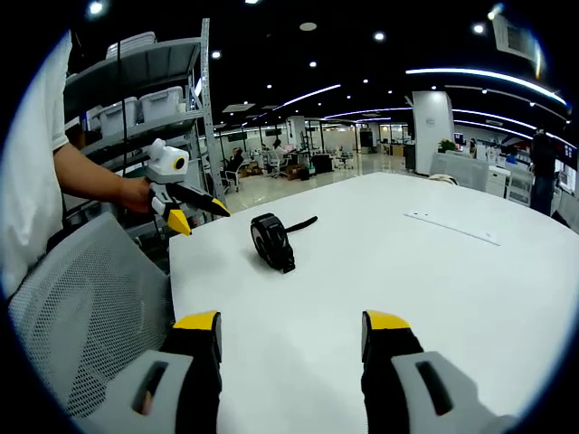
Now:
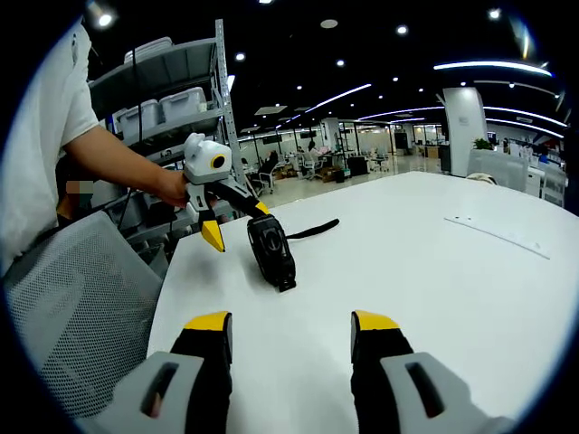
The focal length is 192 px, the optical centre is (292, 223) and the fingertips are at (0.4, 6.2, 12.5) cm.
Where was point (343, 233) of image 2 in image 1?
[321, 230]
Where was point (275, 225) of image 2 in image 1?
[277, 222]
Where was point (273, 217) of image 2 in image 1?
[273, 215]
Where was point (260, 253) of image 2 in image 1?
[266, 244]
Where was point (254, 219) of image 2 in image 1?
[259, 217]
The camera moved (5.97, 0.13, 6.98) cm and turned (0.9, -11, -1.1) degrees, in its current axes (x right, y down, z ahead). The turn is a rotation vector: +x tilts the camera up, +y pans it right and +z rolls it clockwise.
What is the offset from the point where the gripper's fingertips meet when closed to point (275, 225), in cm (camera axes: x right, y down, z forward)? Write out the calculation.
Same point in image 1: (277, 222)
Lens distortion: small
Corrected for the turn = (277, 222) rotated by (-0.9, 11, 1.1) degrees = (314, 225)
Shift in x = 314 - 275 = 39 px
Pixels from centre = 314 - 292 = 22 px
Depth = (focal length * move right - pixels from centre * move ahead) / shift = (192 * 5.97 - 22 * 6.98) / 39 = (1146.24 - 153.56) / 39 = 992.68 / 39 = 25.5 cm
Right of the camera = (x - centre x) * depth / focal length = (275 - 292) * 25.5 / 192 = -2.3 cm
Down from the camera = (y - centre y) * depth / focal length = (225 - 223) * 25.5 / 192 = 0.3 cm
From the fingertips = (right, down, depth) - fingertips = (-2.3, 0.3, 25.5) - (0.4, 6.2, 12.5) = (-2.7, -5.9, 13.0) cm
Would closing now pinch that exact spot? no
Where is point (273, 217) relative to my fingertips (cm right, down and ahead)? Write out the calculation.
Same point in image 1: (273, 215)
Lens distortion: small
Corrected for the turn = (273, 215) rotated by (-0.9, 11, 1.1) degrees = (310, 218)
Shift in x = 310 - 273 = 37 px
Pixels from centre = 310 - 292 = 18 px
Depth = (focal length * move right - pixels from centre * move ahead) / shift = (192 * 5.97 - 18 * 6.98) / 37 = (1146.24 - 125.64) / 37 = 1020.6 / 37 = 27.6 cm
Right of the camera = (x - centre x) * depth / focal length = (273 - 292) * 27.6 / 192 = -2.7 cm
Down from the camera = (y - centre y) * depth / focal length = (217 - 223) * 27.6 / 192 = -0.9 cm
From the fingertips = (right, down, depth) - fingertips = (-2.7, -0.9, 27.6) - (0.4, 6.2, 12.5) = (-3.1, -7.1, 15.1) cm
Would closing now pinch that exact spot? no
